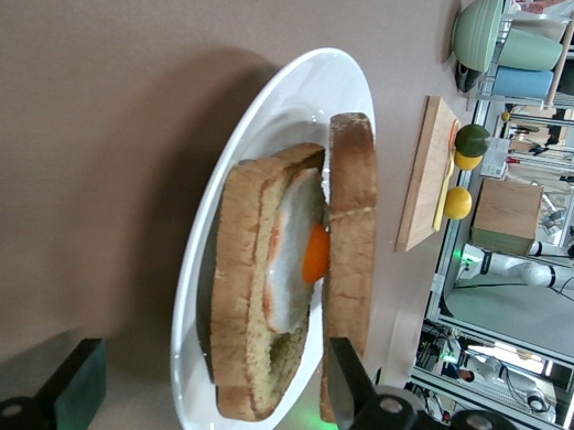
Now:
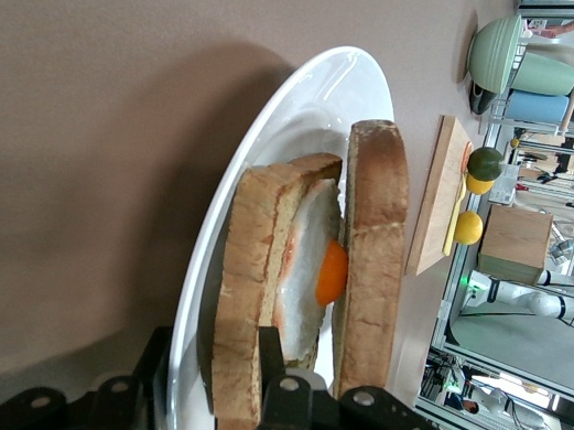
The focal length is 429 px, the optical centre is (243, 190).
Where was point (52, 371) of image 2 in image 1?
[74, 344]
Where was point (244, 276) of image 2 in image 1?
[234, 261]
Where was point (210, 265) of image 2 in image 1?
[206, 246]
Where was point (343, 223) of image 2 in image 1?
[327, 207]
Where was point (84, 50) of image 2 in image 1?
[89, 68]
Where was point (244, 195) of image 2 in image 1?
[231, 190]
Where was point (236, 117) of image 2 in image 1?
[225, 114]
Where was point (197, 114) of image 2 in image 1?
[189, 114]
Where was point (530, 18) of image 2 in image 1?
out of view
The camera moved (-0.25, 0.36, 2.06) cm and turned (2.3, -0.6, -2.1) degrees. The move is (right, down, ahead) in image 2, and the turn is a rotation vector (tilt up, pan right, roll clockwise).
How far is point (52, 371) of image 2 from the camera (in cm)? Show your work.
Match in image 1: (74, 344)
Lens distortion: small
With the camera's turn undone = (74, 344) rotated by (-2.3, 0.6, 2.1) degrees = (71, 357)
Parallax in x = 71 - 52 = 19 px
Pixels from centre = 71 - 243 = -172 px
Depth = (focal length * move right - pixels from centre * move ahead) / parallax = (429 * (-0.25) - (-172) * 2.06) / 19 = (-107.25 - (-354.32)) / 19 = 247.07 / 19 = 13.0 cm
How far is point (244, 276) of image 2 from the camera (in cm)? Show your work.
Match in image 1: (234, 261)
Lens distortion: small
With the camera's turn undone = (234, 261) rotated by (-2.3, 0.6, 2.1) degrees = (236, 279)
Parallax in x = 236 - 244 = -8 px, too small to triangulate
Depth ≈ 14.6 cm
